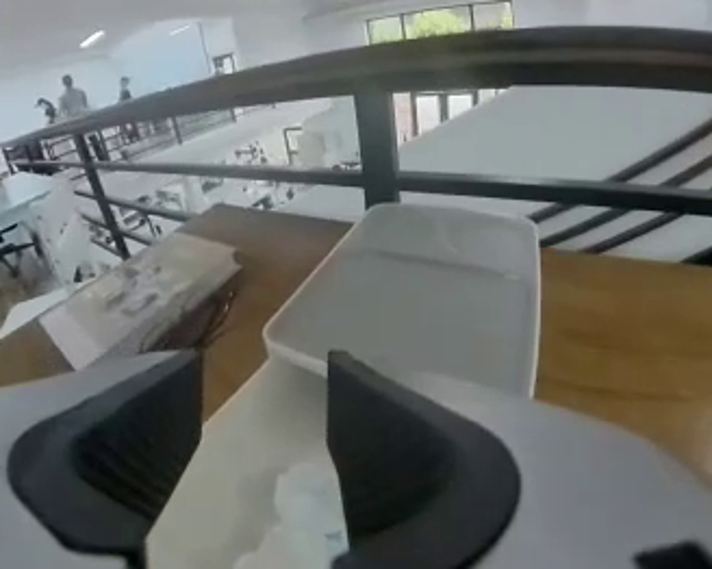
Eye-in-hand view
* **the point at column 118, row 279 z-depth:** 426mm
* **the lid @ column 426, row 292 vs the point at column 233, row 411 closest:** The point at column 233, row 411
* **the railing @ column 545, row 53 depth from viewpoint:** 352mm
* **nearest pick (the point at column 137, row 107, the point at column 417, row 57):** The point at column 417, row 57
